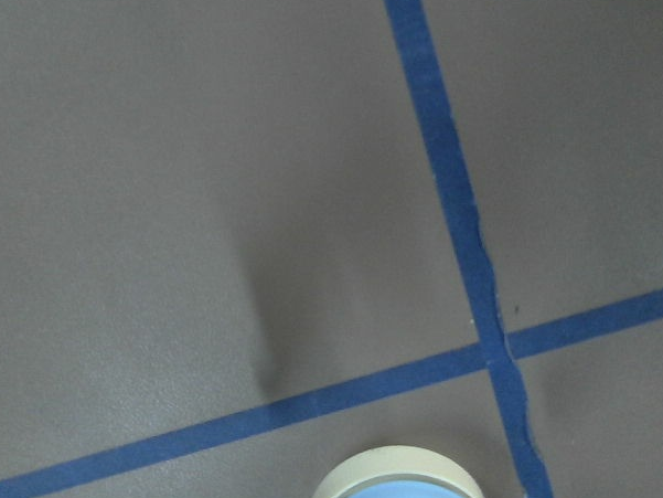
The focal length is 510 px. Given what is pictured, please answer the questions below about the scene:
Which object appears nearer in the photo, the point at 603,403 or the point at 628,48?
the point at 628,48

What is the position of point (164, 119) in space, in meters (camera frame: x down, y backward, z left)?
(-0.041, -0.163, 0.053)

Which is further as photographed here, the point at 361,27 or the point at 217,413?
the point at 217,413

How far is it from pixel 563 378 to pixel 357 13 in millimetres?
140

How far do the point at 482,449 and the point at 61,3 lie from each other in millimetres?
204

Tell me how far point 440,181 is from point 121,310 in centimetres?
11.8

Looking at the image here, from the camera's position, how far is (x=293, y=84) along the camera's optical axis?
0.161m

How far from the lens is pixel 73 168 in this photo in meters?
0.166

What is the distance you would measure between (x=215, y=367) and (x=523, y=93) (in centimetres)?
13.7

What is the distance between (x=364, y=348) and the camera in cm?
17.9

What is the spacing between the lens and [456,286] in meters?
0.176

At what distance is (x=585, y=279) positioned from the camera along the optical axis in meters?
0.174

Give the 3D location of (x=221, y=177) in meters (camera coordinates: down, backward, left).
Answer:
(-0.023, -0.167, 0.036)

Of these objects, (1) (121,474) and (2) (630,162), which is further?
(1) (121,474)

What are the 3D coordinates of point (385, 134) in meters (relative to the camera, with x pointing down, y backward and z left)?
(-0.037, -0.165, -0.017)

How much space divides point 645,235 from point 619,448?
0.078 metres

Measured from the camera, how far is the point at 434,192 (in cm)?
17.0

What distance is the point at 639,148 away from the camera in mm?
166

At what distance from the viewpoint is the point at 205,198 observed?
6.65 inches

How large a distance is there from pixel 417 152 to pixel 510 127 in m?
0.030

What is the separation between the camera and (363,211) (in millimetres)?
171
